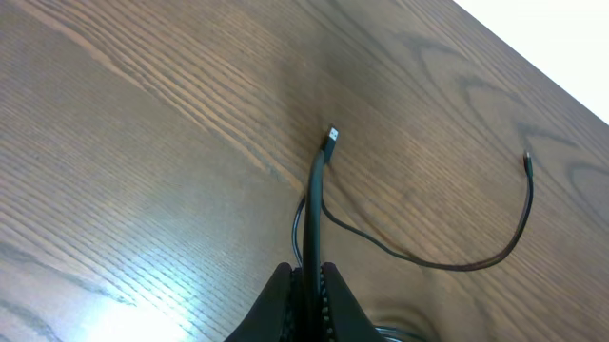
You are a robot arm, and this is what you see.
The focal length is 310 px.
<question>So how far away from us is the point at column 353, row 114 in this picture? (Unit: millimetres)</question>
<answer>377 millimetres</answer>
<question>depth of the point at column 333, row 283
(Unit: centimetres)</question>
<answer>7.7 centimetres</answer>
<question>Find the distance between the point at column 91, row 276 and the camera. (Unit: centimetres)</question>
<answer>29.6 centimetres</answer>
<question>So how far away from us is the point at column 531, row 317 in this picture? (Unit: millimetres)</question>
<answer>396 millimetres</answer>
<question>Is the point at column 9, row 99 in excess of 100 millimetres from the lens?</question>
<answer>yes</answer>
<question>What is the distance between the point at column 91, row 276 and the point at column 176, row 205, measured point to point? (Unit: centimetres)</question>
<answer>10.2 centimetres</answer>
